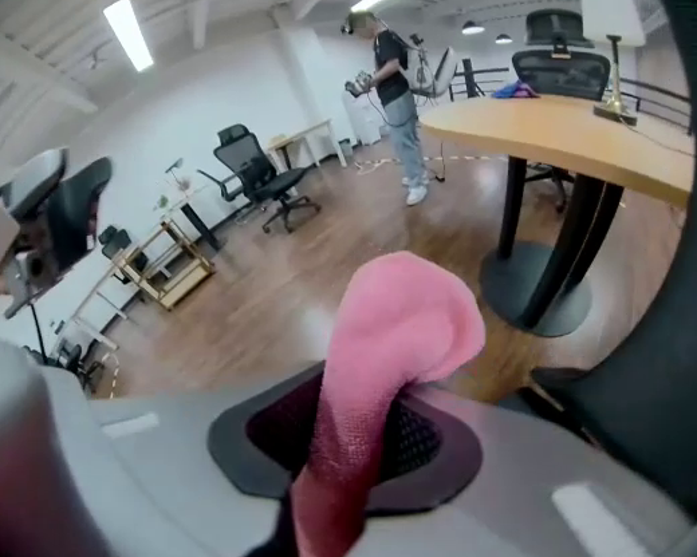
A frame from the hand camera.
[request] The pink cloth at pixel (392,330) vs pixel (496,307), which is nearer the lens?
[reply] pink cloth at pixel (392,330)
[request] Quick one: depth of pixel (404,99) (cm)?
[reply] 107.4
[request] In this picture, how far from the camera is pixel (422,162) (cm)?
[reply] 138.7
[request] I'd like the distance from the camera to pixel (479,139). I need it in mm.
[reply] 245
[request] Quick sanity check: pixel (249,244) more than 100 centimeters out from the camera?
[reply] Yes.
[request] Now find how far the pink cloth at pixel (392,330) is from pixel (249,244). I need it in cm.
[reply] 227.7
